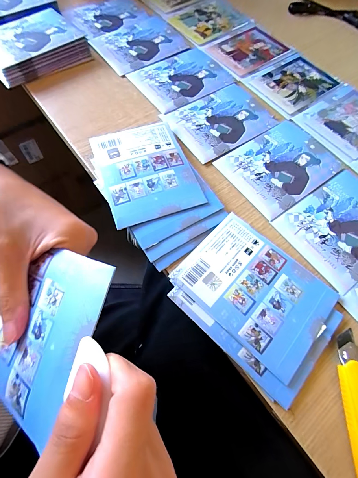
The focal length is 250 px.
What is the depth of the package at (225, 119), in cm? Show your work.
Opposite edges: (181, 142), (257, 100)
True size: about 12.6 cm
Apparent size = sqrt((257 - 181)^2 + (142 - 100)^2) = 87 px
Depth = focal length * true size / apparent size = 250 * 12.6 / 87 = 36.2 cm
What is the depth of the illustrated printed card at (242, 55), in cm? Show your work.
Opposite edges: (204, 48), (289, 50)
True size: about 14.7 cm
Apparent size = sqrt((289 - 204)^2 + (50 - 48)^2) = 85 px
Depth = focal length * true size / apparent size = 250 * 14.7 / 85 = 43.2 cm
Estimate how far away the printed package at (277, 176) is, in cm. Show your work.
Opposite edges: (240, 192), (314, 138)
True size: about 12.0 cm
Apparent size = sqrt((314 - 240)^2 + (192 - 138)^2) = 92 px
Depth = focal length * true size / apparent size = 250 * 12.0 / 92 = 32.6 cm
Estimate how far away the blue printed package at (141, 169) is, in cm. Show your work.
Opposite edges: (99, 189), (188, 162)
True size: about 11.6 cm
Apparent size = sqrt((188 - 99)^2 + (189 - 162)^2) = 93 px
Depth = focal length * true size / apparent size = 250 * 11.6 / 93 = 31.2 cm
